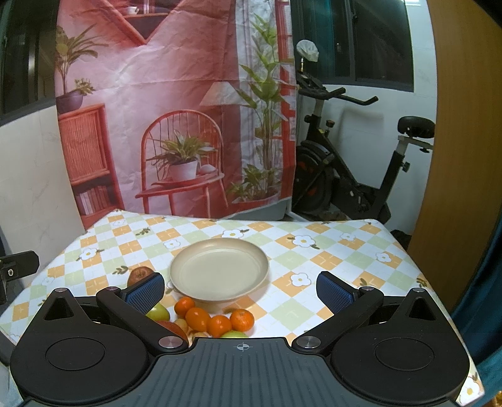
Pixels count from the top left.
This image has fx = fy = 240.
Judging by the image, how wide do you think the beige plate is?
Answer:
About 19.4 cm
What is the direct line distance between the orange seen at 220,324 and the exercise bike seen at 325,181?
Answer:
About 126.1 cm
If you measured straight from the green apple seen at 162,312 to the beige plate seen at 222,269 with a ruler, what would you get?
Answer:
About 17.0 cm
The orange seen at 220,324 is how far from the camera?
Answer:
About 31.1 cm
